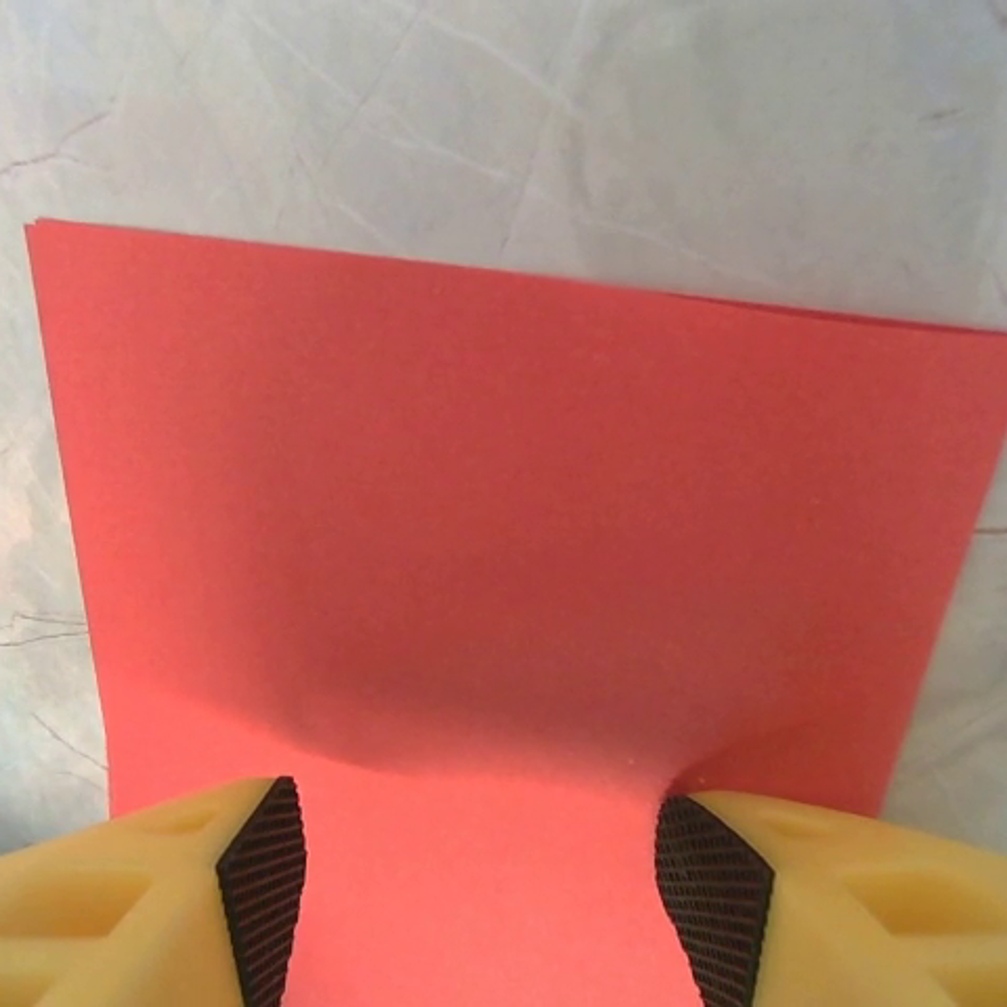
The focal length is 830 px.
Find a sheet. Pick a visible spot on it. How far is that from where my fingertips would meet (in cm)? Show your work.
Where the fingertips would meet: at (494, 817), depth ~ 9.3 cm
Sheet: at (523, 506), depth ~ 8.0 cm
Forward = object depth - fingertip depth = 8.0 - 9.3 = -1.3 cm
Right of the fingertips ~ 0.3 cm
Down from the fingertips ~ -3.5 cm
Straight-line distance = sqrt(forward**2 + right**2 + down**2) = sqrt((-1.3)**2 + 0.3**2 + (-3.5)**2) = 3.7 cm
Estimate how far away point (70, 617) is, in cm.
10.7
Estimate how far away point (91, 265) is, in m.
0.085
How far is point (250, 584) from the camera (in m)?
0.095
